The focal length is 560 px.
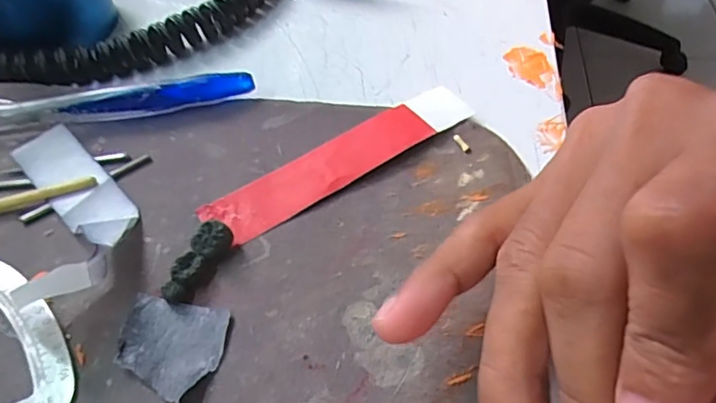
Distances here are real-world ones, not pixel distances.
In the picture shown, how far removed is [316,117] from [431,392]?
109 mm

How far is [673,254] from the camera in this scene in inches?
3.52

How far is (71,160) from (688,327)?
0.19 metres

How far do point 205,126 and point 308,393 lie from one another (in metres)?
0.11

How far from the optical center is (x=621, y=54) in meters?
1.38

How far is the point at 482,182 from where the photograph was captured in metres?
0.18

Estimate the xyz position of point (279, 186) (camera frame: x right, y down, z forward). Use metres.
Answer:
(-0.026, -0.005, 0.187)

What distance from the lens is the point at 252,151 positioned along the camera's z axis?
20.1 cm

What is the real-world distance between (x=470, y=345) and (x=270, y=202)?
0.257 ft

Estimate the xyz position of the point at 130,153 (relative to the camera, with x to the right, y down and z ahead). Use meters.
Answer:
(-0.082, -0.017, 0.204)

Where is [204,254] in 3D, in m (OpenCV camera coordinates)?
(-0.045, 0.016, 0.167)

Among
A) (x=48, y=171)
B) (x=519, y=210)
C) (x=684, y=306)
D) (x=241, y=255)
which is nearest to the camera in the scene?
(x=684, y=306)

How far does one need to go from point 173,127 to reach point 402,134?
8.7cm

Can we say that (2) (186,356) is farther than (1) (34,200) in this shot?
No

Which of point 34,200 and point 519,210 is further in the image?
point 34,200

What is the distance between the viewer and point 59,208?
187mm

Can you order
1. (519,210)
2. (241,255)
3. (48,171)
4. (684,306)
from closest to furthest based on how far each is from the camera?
1. (684,306)
2. (519,210)
3. (241,255)
4. (48,171)

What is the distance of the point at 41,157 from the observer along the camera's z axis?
0.20 meters

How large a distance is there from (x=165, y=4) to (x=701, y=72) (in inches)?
55.75

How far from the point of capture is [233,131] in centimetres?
20.7

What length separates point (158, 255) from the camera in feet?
0.57

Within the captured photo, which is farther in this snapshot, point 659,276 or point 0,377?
point 0,377

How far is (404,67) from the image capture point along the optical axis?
0.756ft
